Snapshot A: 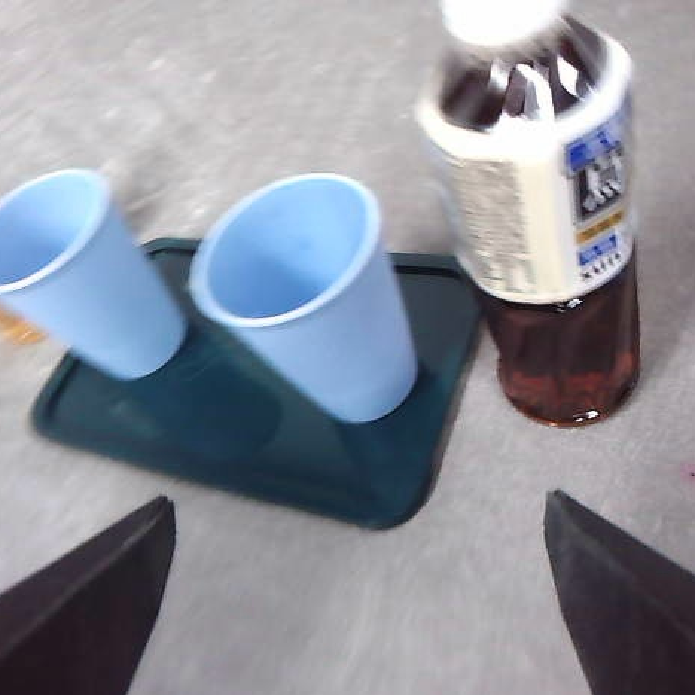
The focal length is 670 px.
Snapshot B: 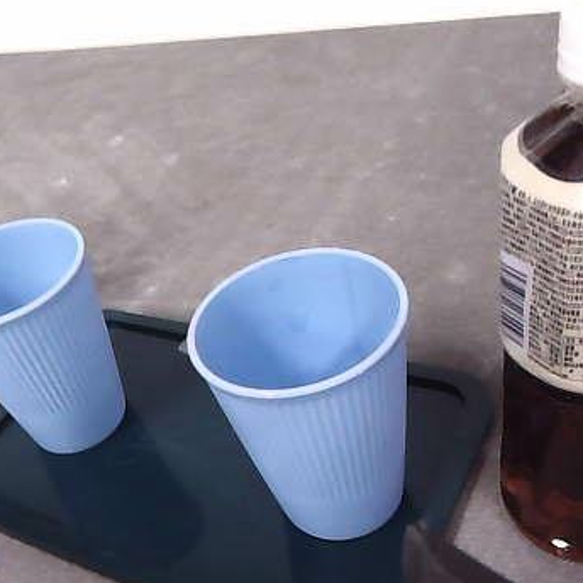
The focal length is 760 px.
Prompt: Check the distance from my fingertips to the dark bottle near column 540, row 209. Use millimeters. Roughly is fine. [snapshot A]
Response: approx. 128 mm

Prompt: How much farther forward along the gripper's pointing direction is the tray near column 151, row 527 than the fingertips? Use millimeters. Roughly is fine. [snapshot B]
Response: approx. 208 mm

